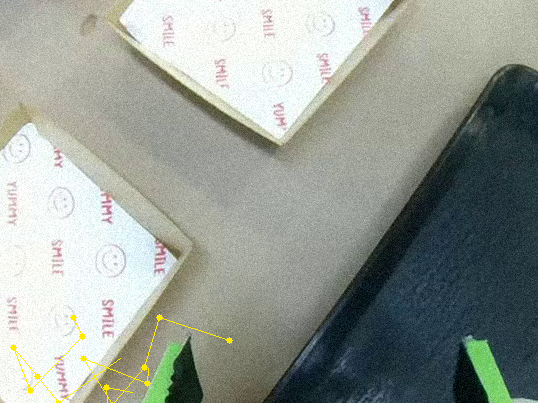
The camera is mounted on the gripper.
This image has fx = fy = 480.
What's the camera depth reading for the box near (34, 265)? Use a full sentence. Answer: The camera sees the box near (34, 265) at a depth of 24.5 centimetres.
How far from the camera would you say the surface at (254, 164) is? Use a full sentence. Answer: The z-distance from the camera to the surface at (254, 164) is 26.1 centimetres.
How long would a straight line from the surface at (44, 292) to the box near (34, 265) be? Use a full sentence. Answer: The straight-line distance between the surface at (44, 292) and the box near (34, 265) is 1.7 centimetres.
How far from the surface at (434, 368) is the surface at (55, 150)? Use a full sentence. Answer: The direct distance between the surface at (55, 150) and the surface at (434, 368) works out to 24.6 centimetres.
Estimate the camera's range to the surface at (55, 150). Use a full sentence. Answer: The range from the camera to the surface at (55, 150) is 25.8 centimetres.
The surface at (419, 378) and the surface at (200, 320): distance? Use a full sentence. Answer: The 3D distance between the surface at (419, 378) and the surface at (200, 320) comes to 12.1 centimetres.
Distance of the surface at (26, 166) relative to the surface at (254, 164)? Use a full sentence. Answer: The direct distance between the surface at (254, 164) and the surface at (26, 166) works out to 13.5 centimetres.
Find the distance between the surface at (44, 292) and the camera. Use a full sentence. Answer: The surface at (44, 292) lies at roughly 24.2 centimetres from the camera.
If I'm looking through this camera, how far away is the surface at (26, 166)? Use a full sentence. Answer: The camera sees the surface at (26, 166) at a depth of 25.6 centimetres.
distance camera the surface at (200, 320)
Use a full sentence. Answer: In camera coordinates, the surface at (200, 320) has a depth of 24.2 centimetres.
